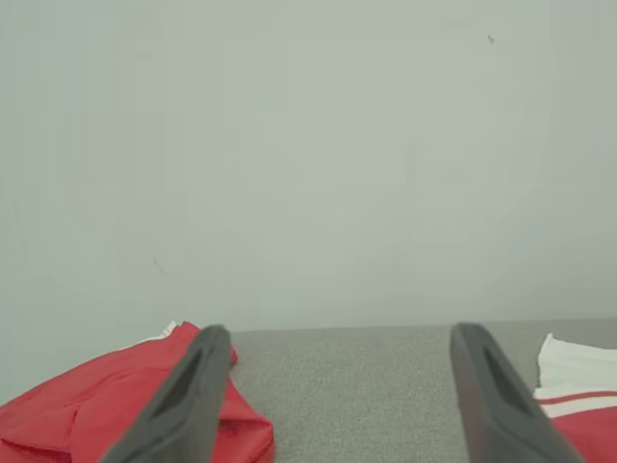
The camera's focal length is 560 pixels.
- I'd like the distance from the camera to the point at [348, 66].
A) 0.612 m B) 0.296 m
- A
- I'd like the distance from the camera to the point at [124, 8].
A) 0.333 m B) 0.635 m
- B
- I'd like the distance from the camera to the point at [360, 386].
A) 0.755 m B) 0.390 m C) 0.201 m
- B
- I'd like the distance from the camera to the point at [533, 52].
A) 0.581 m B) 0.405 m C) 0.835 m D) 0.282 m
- A
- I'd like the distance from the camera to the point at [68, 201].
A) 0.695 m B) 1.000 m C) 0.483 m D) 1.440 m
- A
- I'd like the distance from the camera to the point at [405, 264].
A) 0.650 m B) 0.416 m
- A
